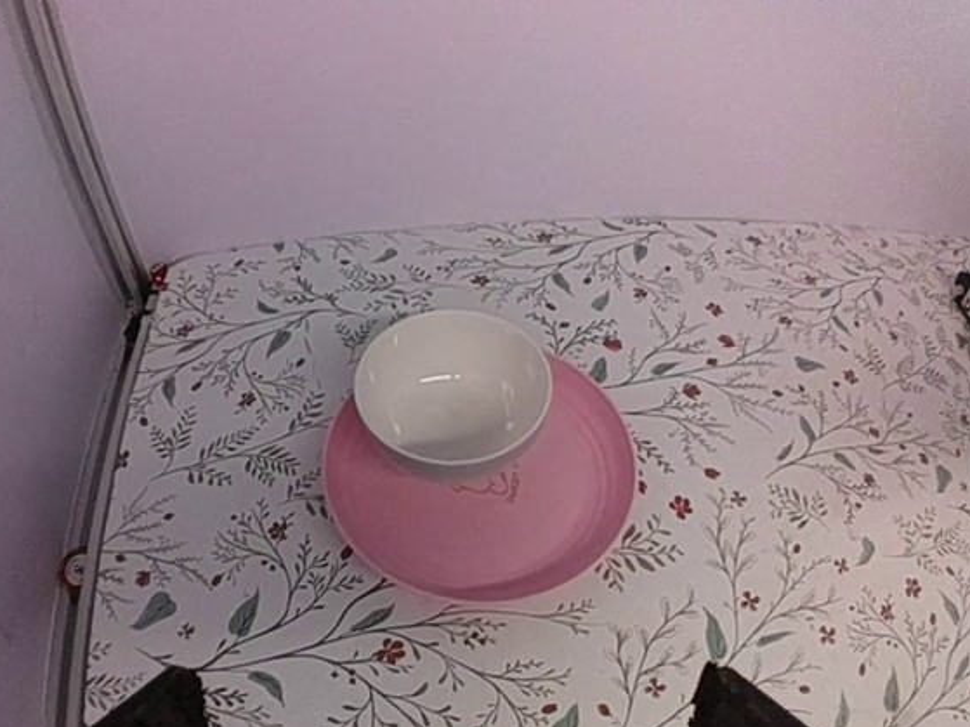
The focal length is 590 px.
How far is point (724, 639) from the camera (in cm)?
31.4
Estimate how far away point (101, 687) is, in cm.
29.0
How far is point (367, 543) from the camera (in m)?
0.34
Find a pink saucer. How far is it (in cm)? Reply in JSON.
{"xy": [516, 533], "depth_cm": 35.7}
